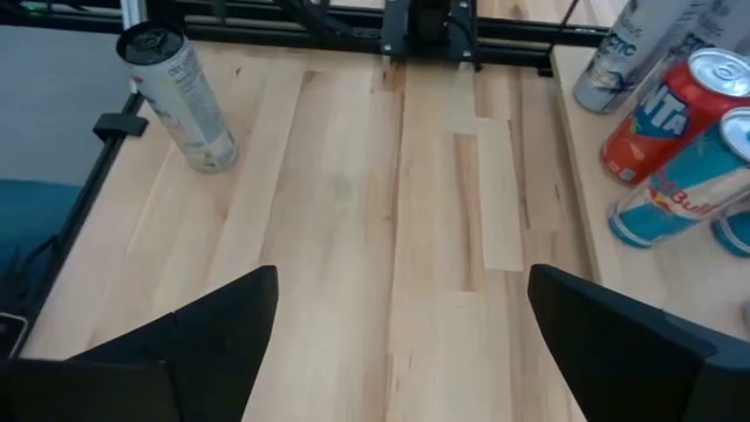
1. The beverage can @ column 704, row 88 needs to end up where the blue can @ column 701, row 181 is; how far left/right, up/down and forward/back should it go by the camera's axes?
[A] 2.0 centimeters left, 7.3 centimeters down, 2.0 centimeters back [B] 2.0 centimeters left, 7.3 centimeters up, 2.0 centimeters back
A
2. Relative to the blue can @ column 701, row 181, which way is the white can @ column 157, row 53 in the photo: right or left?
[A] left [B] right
A
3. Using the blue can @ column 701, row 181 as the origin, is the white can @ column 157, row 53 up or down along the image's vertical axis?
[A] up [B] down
A
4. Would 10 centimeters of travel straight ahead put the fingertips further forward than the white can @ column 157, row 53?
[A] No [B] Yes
A
